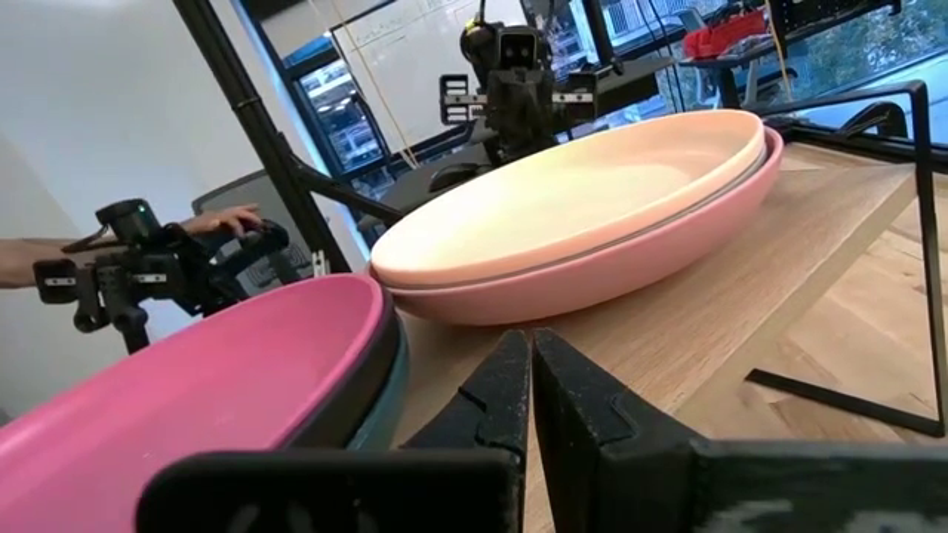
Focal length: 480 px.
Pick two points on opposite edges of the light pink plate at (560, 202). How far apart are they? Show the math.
Real span ≈ 16.0 cm
Opposite edges: (372, 265), (763, 135)
Apparent span = √((763 - 372)² + (265 - 135)²) = 412 px
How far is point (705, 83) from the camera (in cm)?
322.7
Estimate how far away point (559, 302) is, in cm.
16.2
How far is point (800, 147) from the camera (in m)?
0.663
